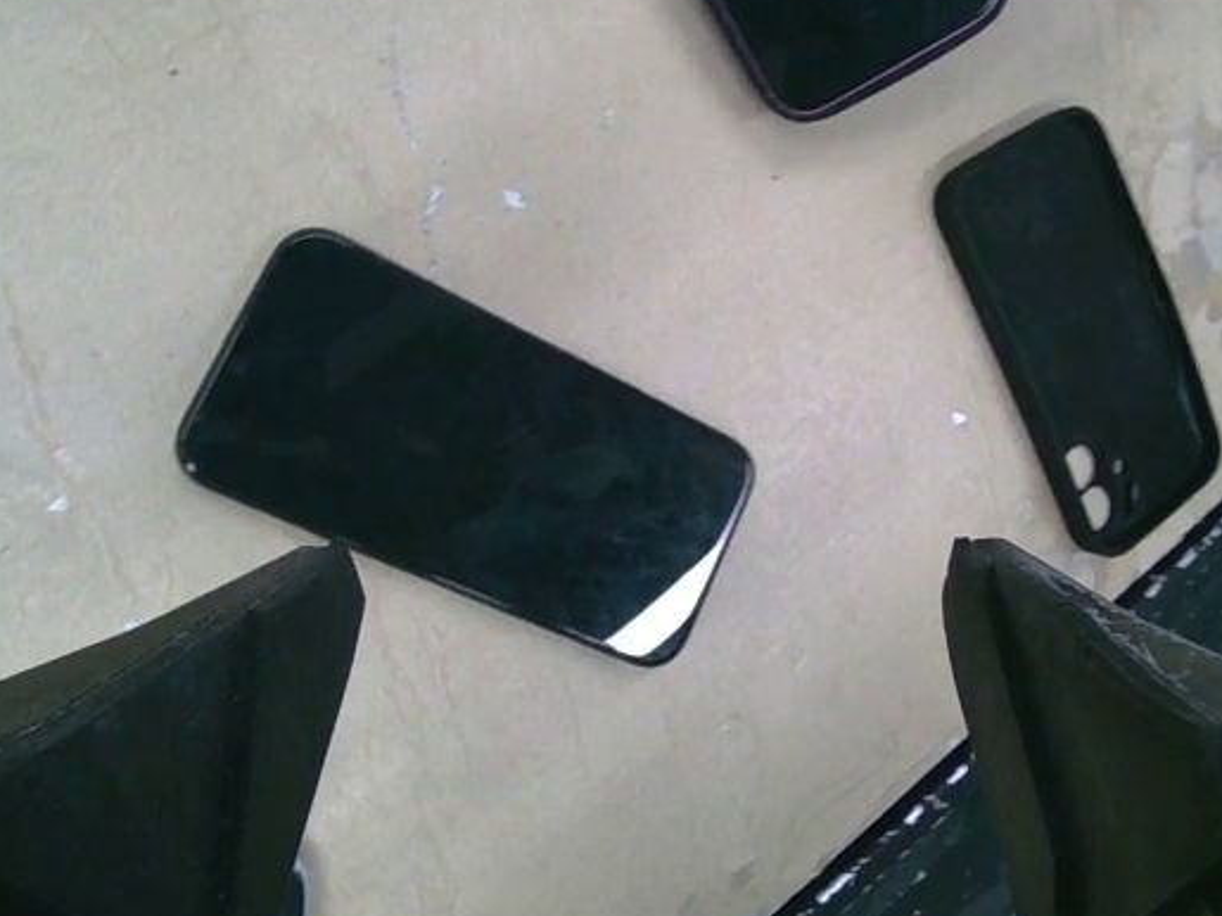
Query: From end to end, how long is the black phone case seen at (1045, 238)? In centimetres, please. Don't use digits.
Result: Fifteen centimetres
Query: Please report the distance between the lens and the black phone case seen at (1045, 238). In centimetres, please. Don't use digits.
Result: Thirty-five centimetres
